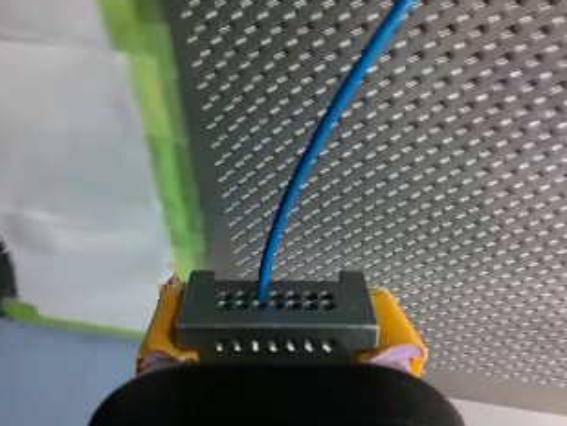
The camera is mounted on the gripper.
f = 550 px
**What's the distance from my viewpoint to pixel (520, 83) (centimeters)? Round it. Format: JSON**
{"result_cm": 41}

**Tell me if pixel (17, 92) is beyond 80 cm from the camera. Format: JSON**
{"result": false}

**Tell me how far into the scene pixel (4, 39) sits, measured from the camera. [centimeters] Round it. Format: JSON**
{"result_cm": 48}

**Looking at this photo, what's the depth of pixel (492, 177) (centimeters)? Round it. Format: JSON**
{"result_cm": 46}

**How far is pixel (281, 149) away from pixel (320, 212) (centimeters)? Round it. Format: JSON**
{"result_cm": 8}

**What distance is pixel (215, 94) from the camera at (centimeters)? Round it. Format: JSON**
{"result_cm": 47}

